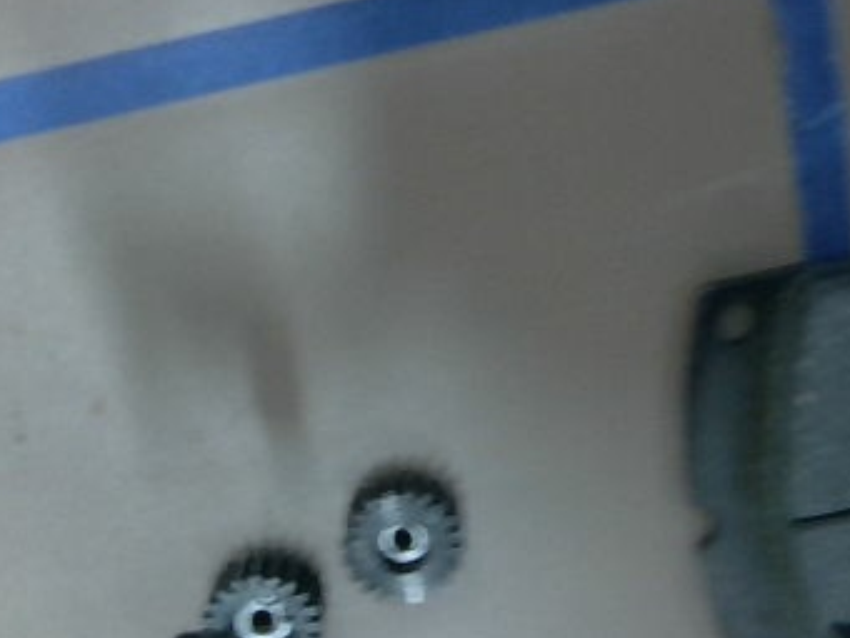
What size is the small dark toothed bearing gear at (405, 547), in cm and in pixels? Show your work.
Real span: about 2.5 cm
Opposite edges: (405, 469), (405, 601)
Span in pixels = 601 - 469 = 132 px
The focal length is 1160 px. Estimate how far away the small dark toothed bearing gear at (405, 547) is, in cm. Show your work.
Distance = focal length * real span / span in pixels = 1160 * 2.5 / 132 = 22.0 cm
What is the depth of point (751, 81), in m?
0.194
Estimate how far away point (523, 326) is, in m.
0.201
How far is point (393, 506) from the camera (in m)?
0.205
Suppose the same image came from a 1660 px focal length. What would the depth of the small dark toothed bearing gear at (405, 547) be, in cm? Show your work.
Distance = focal length * real span / span in pixels = 1660 * 2.5 / 132 = 31.4 cm
